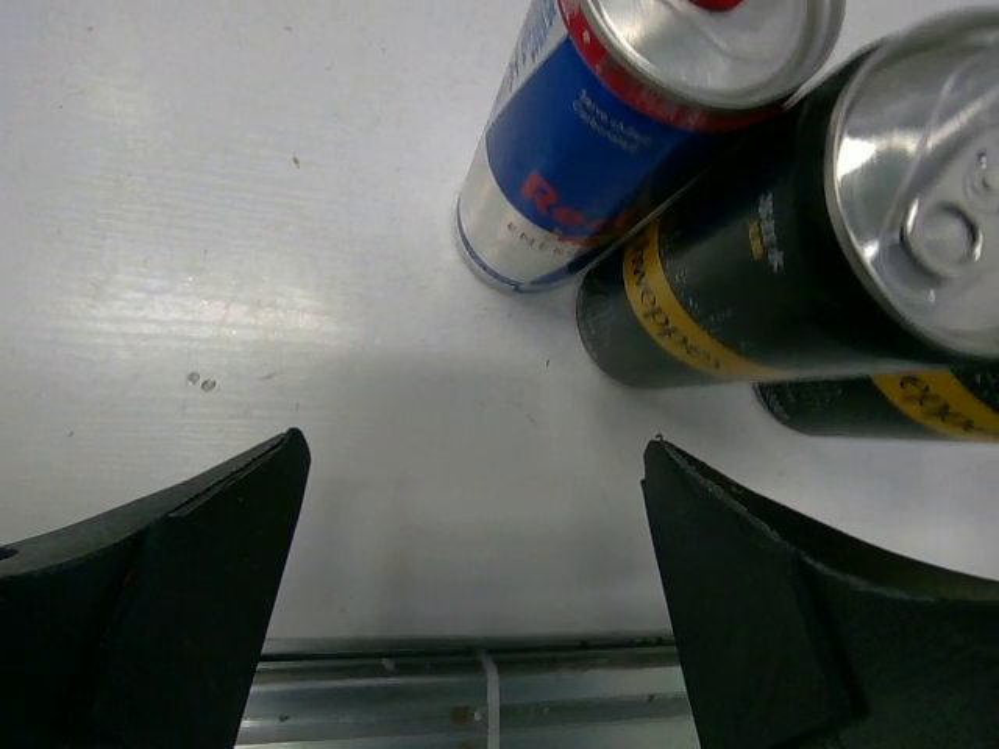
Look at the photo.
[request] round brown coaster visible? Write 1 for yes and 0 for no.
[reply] 0
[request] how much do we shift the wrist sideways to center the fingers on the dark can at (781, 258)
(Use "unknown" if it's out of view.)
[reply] 55 mm right or so.
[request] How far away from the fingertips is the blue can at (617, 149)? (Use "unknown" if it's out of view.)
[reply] I estimate 75 mm.
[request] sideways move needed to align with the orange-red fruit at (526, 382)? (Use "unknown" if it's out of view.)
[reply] unknown
